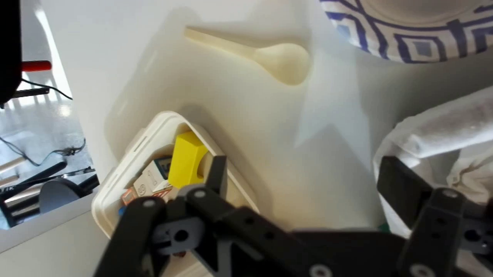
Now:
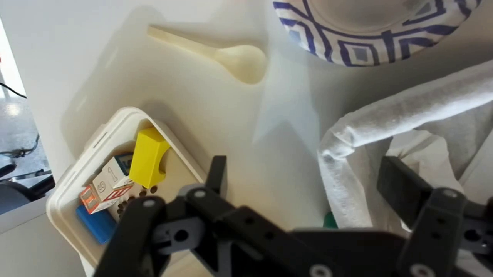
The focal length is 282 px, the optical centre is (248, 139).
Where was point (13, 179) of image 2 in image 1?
[64, 176]
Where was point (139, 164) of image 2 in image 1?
[177, 168]
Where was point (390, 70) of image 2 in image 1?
[460, 66]
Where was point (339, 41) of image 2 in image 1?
[395, 35]
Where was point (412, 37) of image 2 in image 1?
[488, 26]
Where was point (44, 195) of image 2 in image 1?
[91, 192]
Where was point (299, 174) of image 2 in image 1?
[345, 181]
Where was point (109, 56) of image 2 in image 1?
[148, 60]
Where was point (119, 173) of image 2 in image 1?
[158, 177]
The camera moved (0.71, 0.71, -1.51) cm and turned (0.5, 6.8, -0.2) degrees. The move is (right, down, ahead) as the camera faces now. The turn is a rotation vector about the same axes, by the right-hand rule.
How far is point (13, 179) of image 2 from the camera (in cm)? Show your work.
Same point in image 1: (64, 176)
Lens distortion: small
Without the rotation = (64, 176) rotated by (-0.5, -6.8, 0.2) degrees = (12, 181)
Shift in y = 181 - 179 = 2 px, too small to triangulate
Depth ≈ 157.1 cm
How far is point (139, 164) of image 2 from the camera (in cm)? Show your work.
Same point in image 1: (177, 168)
Lens distortion: small
Without the rotation = (177, 168) rotated by (-0.5, -6.8, 0.2) degrees = (140, 171)
Shift in y = 171 - 164 = 7 px, too small to triangulate
Depth ≈ 32.0 cm
